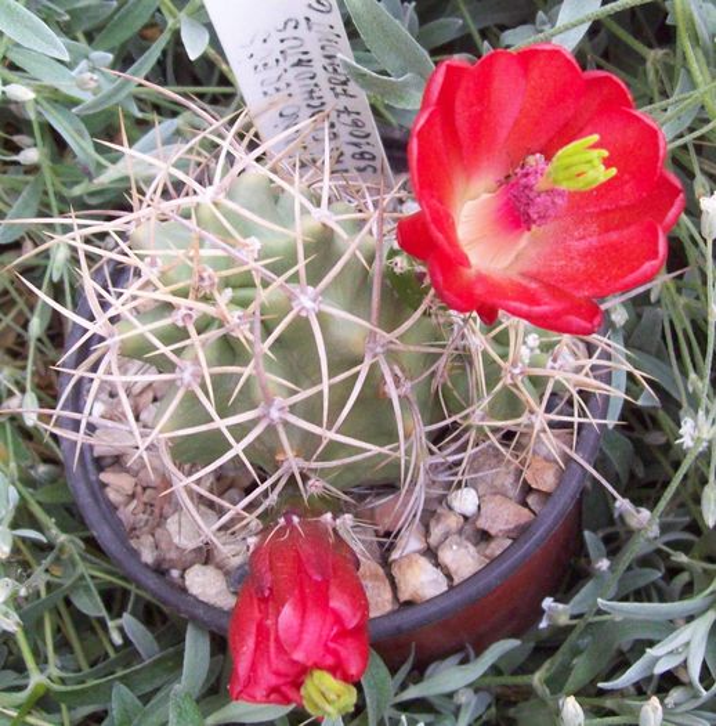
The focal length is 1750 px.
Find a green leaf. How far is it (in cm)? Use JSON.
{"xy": [126, 676], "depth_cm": 34.8}
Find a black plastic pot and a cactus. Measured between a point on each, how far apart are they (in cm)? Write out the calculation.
Black plastic pot: pixel (391, 631), depth ~ 32.5 cm
Cactus: pixel (296, 338), depth ~ 29.2 cm
Difference in the image plane ~ 5.6 cm
Depth difference = 32.5 - 29.2 = 3.3 cm
Total distance = sqrt(difference in the image plane**2 + depth difference**2) = sqrt(5.6**2 + 3.3**2) = 6.5 cm
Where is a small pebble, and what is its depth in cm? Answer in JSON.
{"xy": [502, 516], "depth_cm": 33.5}
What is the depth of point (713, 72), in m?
0.339
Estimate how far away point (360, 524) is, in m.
0.331
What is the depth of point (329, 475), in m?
0.310
